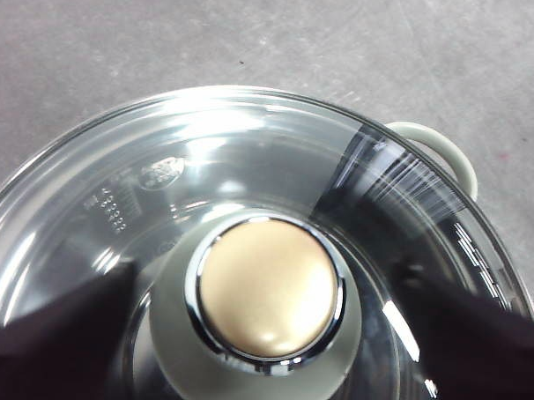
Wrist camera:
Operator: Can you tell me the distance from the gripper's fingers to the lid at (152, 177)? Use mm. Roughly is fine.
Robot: 101 millimetres
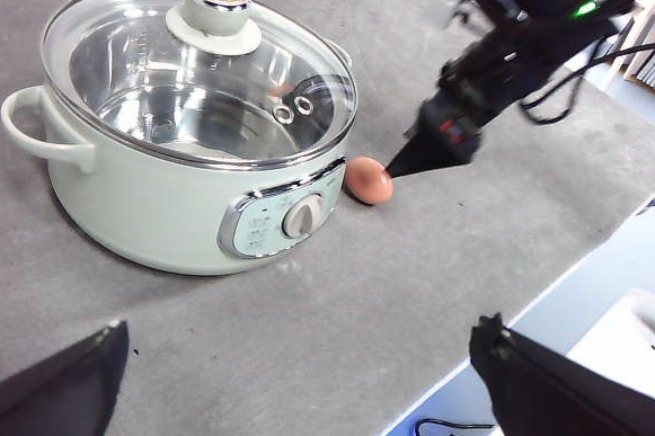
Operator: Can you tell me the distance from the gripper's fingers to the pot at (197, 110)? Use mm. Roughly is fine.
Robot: 404 millimetres
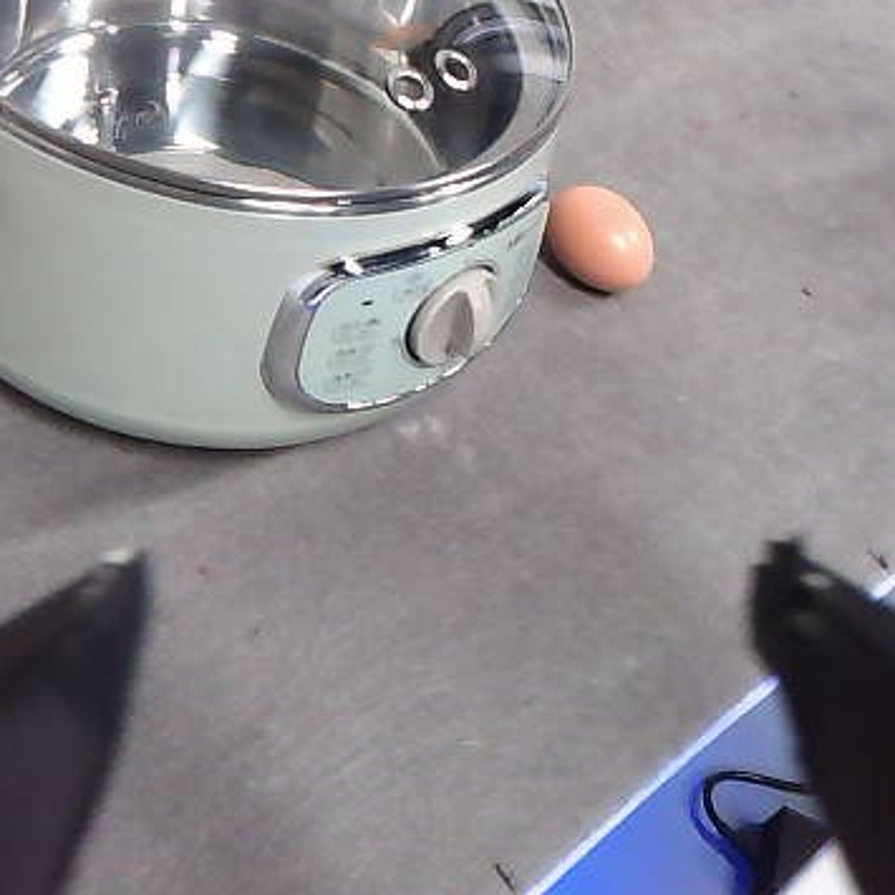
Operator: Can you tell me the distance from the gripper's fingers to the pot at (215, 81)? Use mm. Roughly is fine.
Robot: 404 millimetres
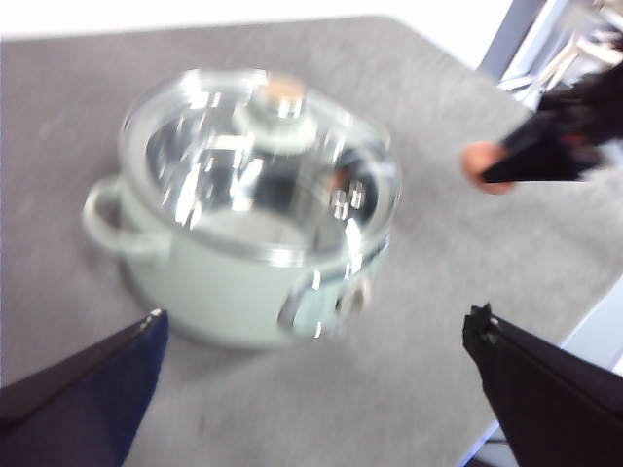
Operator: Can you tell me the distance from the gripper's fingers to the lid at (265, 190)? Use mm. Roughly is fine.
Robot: 359 millimetres
